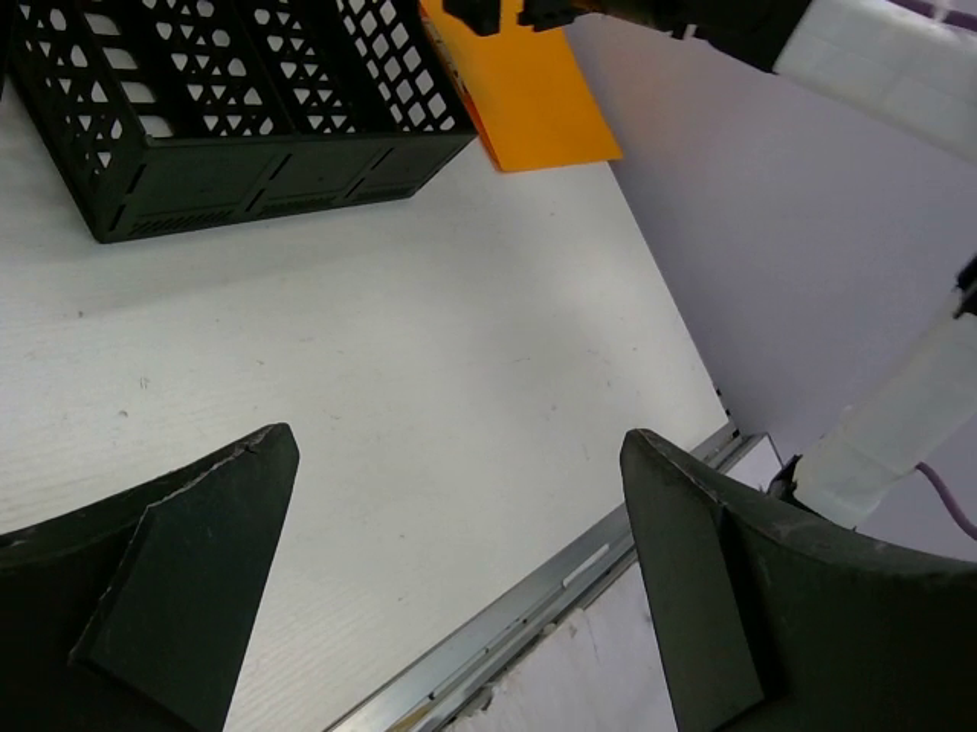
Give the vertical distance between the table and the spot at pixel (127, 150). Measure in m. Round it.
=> 0.07 m
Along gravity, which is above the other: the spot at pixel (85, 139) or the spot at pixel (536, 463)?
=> The spot at pixel (85, 139)
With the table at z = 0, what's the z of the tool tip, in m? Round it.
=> 0.21 m
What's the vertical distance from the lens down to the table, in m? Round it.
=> 0.32 m
